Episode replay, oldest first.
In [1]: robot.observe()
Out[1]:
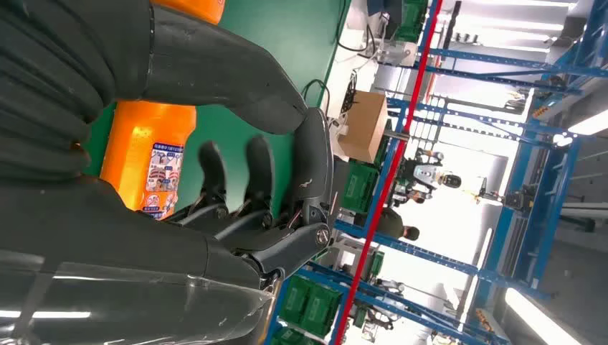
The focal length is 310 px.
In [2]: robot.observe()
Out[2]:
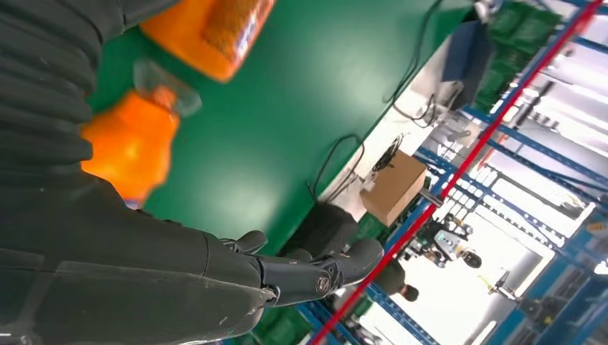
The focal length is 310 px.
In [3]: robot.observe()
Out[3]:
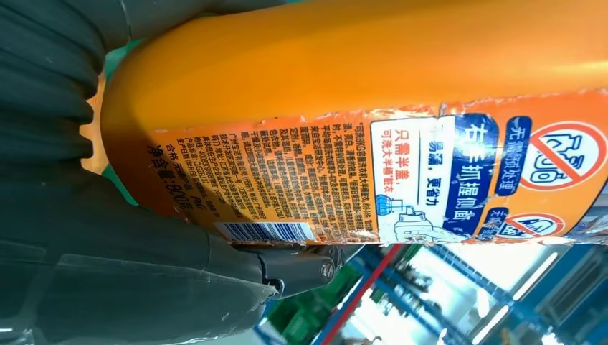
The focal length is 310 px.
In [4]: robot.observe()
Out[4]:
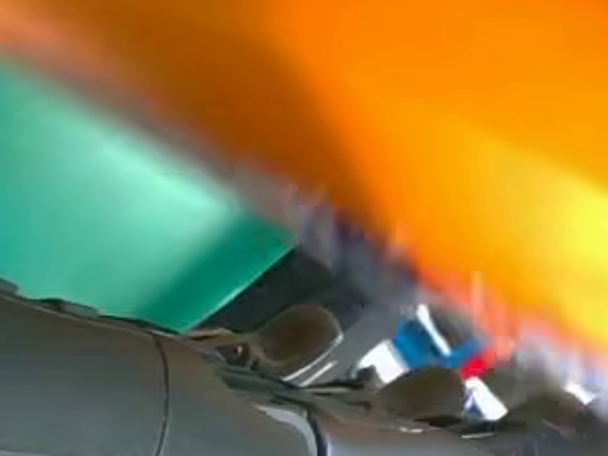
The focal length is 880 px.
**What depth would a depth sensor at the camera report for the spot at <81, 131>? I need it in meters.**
0.505 m.

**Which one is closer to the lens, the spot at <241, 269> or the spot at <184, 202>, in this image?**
The spot at <184, 202>.

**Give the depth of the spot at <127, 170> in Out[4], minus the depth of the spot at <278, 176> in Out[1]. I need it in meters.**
-0.215 m.

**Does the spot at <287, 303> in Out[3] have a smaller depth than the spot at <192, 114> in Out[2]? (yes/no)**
No.

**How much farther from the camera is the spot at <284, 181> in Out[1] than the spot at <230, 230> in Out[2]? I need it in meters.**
0.204 m.

